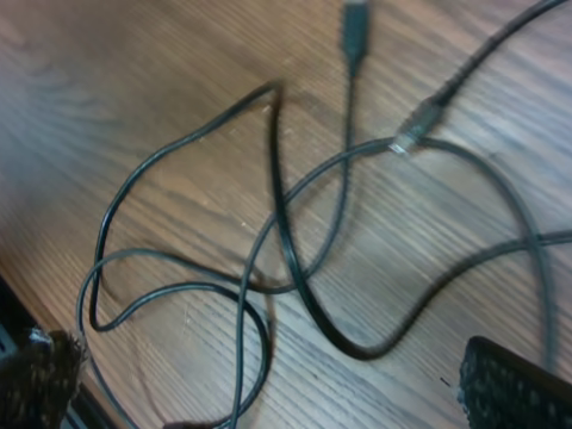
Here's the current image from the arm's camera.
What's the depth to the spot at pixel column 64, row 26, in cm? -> Roughly 30.9 centimetres.
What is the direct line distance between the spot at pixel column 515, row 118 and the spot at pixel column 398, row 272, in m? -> Roughly 0.093 metres.
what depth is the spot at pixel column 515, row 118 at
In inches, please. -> Roughly 7.2 inches.
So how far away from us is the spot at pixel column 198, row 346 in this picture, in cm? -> Roughly 26.8 centimetres.
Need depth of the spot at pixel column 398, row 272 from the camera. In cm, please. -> Roughly 20.9 centimetres.
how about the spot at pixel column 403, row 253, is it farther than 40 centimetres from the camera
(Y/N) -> N.
